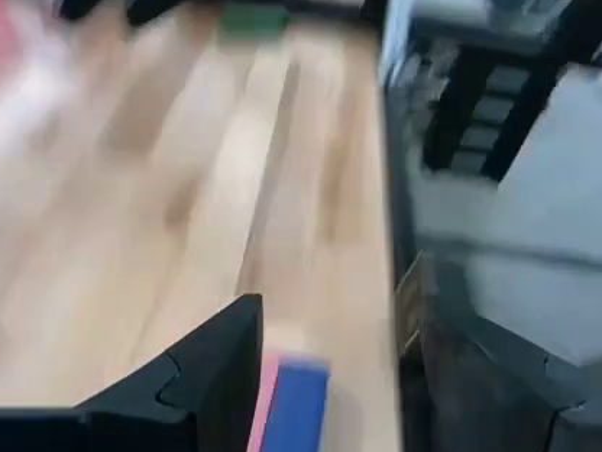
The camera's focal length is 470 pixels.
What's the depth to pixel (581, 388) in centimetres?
6.3 cm
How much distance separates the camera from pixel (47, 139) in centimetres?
35.8 cm
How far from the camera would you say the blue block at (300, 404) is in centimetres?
22.4 cm
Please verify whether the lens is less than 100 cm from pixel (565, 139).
nope
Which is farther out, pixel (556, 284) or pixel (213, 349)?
pixel (556, 284)
